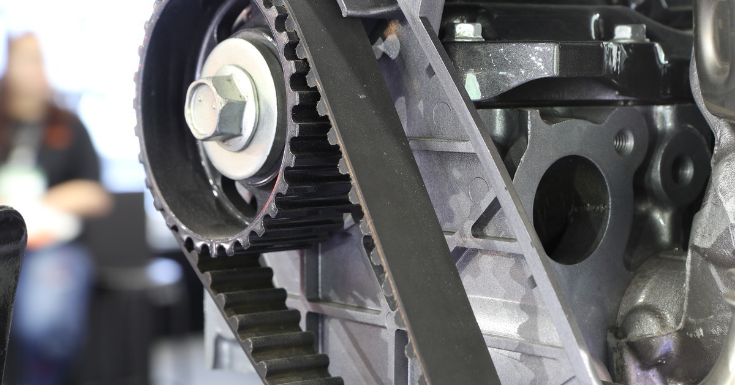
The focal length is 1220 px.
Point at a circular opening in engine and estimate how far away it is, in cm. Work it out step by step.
Position in the image: (571, 209)
Edge pixels: (566, 263), (576, 155)
Span in pixels = √((576 − 566)² + (263 − 155)²) = 108 px
True span ≈ 3.7 cm
Distance = focal length × true span ÷ span in pixels = 1220 × 3.7 ÷ 108 = 41.8 cm
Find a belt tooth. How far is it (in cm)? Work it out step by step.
Position in the image: (252, 299)
Edge pixels: (216, 300), (286, 297)
Span in pixels = √((286 − 216)² + (300 − 297)²) = 70 px
True span ≈ 2.5 cm
Distance = focal length × true span ÷ span in pixels = 1220 × 2.5 ÷ 70 = 43.6 cm
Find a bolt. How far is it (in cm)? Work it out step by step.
Position in the image: (218, 107)
Edge pixels: (194, 136), (247, 75)
Span in pixels = √((247 − 194)² + (136 − 75)²) = 81 px
True span ≈ 2.7 cm
Distance = focal length × true span ÷ span in pixels = 1220 × 2.7 ÷ 81 = 40.7 cm
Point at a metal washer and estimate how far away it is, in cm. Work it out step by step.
Position in the image: (265, 103)
Edge pixels: (246, 40), (249, 177)
Span in pixels = √((249 − 246)² + (177 − 40)²) = 137 px
True span ≈ 4.6 cm
Distance = focal length × true span ÷ span in pixels = 1220 × 4.6 ÷ 137 = 41.0 cm
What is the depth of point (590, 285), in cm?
40.5
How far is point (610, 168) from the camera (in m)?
0.408
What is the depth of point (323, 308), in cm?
44.5
